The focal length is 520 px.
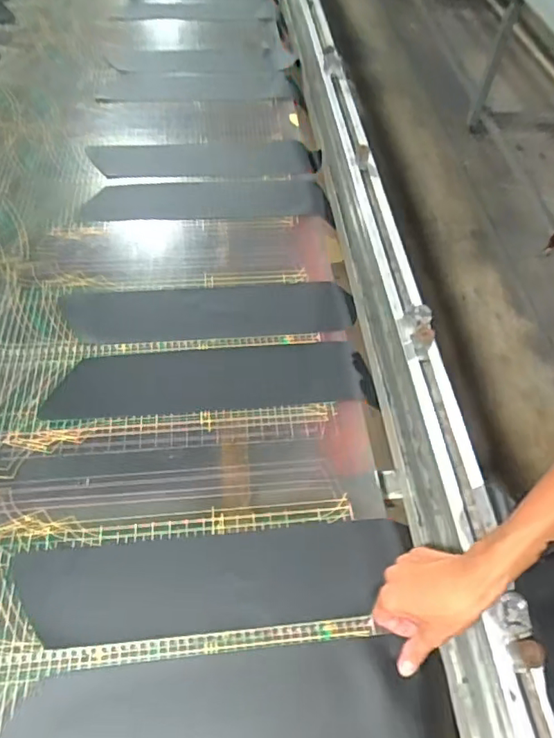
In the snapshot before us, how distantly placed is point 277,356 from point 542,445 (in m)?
1.024

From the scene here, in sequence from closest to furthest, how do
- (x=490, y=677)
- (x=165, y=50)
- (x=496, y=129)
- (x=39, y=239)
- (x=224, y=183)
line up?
(x=490, y=677), (x=39, y=239), (x=224, y=183), (x=165, y=50), (x=496, y=129)

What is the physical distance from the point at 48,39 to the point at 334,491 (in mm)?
1375

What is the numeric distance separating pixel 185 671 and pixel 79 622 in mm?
125

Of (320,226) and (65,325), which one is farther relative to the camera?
(320,226)

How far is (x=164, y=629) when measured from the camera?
0.552 meters

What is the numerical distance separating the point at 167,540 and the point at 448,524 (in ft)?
1.099

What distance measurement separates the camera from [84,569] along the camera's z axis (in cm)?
58.2

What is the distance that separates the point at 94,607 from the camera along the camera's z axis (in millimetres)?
559

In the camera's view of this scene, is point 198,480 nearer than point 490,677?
No

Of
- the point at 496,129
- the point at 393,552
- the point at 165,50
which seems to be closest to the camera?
the point at 393,552

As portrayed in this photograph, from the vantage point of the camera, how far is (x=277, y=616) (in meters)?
0.564

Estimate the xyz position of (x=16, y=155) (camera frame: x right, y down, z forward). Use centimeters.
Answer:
(-50.3, -41.2, 100.3)

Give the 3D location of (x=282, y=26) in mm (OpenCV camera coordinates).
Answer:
(16, -904, 1372)

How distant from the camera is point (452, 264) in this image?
1.949 m

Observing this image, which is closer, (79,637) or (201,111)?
(79,637)

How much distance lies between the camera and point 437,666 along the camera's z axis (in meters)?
0.548

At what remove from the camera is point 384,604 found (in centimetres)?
52.9

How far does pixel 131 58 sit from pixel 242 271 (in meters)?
0.756

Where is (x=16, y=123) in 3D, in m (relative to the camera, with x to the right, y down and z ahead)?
(-0.521, -0.491, 1.039)

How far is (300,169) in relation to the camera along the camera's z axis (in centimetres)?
102.3

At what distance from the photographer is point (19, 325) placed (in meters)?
0.772

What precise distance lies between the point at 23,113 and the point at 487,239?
166.1cm
